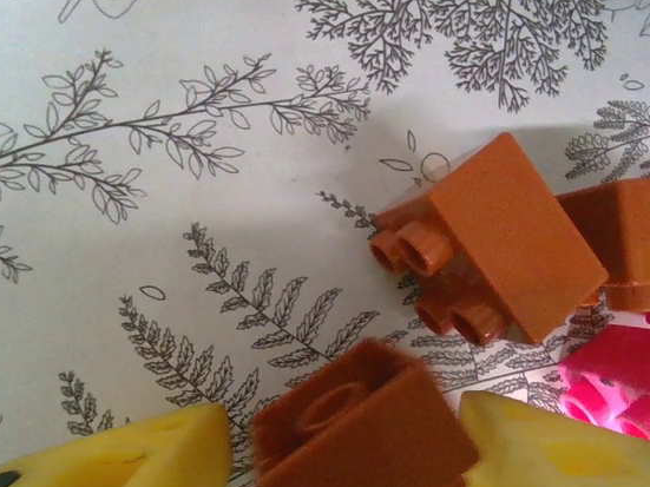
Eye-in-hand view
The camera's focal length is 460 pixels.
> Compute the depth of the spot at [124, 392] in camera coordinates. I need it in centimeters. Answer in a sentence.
The spot at [124, 392] lies at roughly 9.1 centimeters from the camera.
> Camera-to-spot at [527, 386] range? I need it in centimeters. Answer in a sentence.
The spot at [527, 386] appears at a camera distance of 10.7 centimeters.
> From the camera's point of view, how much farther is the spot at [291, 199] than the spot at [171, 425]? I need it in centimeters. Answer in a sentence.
Relative to the camera, the spot at [291, 199] is deeper than the spot at [171, 425] by 2.1 centimeters.
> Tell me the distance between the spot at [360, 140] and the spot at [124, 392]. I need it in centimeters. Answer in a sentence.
In the real scene, the spot at [360, 140] and the spot at [124, 392] are separated by 7.2 centimeters, point to point.
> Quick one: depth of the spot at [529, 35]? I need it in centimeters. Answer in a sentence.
The photo places the spot at [529, 35] at a depth of 11.4 centimeters.
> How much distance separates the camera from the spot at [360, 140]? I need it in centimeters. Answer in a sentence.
Along the camera's viewing axis, the spot at [360, 140] is 10.4 centimeters out.
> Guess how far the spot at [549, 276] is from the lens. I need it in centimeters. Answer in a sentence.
Along the camera's viewing axis, the spot at [549, 276] is 7.5 centimeters out.
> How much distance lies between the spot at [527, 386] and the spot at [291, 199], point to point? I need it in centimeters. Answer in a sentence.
The actual distance between the spot at [527, 386] and the spot at [291, 199] is close to 7.1 centimeters.
